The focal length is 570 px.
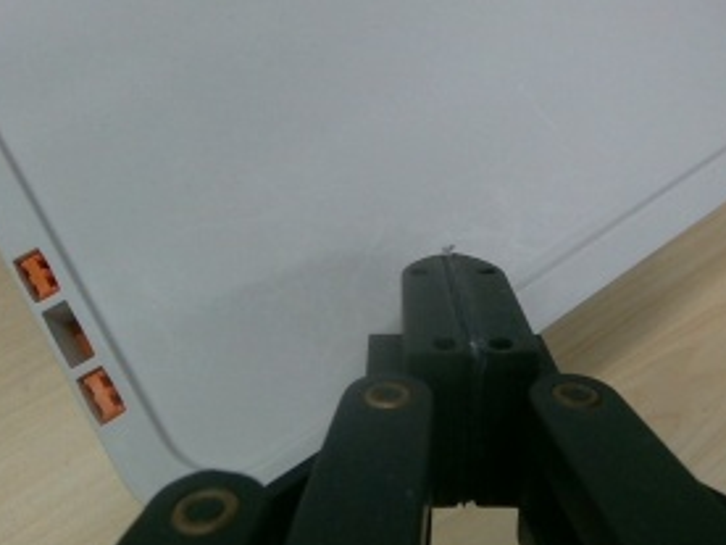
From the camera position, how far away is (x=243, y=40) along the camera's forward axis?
13.7cm

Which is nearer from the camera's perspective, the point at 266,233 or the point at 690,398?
the point at 266,233

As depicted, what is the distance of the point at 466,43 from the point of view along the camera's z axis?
0.140 meters

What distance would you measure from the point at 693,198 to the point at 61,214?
140 mm

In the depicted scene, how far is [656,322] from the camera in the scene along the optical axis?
289 millimetres

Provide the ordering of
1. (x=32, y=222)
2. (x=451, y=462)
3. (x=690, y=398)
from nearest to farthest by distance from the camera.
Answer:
(x=451, y=462) → (x=32, y=222) → (x=690, y=398)

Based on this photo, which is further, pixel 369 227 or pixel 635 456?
pixel 369 227

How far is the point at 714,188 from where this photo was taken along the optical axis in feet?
0.420

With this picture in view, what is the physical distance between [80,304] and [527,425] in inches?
3.56

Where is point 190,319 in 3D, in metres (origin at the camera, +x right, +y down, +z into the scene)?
(-0.035, 0.010, 0.120)

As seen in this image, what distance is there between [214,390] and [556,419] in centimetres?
7.3

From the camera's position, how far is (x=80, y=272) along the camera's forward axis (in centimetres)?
12.0

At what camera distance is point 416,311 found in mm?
87

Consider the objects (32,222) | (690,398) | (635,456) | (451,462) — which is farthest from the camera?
(690,398)

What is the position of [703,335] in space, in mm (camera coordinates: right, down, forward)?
(178, 33, 288)

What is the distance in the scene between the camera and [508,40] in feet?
0.460

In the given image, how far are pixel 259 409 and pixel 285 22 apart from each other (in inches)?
3.60

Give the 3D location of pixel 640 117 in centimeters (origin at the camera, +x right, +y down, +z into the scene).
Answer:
(6.8, -3.8, 13.5)

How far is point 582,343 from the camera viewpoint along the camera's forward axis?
0.284 meters

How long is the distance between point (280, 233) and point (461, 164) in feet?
0.146

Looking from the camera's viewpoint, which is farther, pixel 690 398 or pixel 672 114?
pixel 690 398

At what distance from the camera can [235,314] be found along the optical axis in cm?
12.1
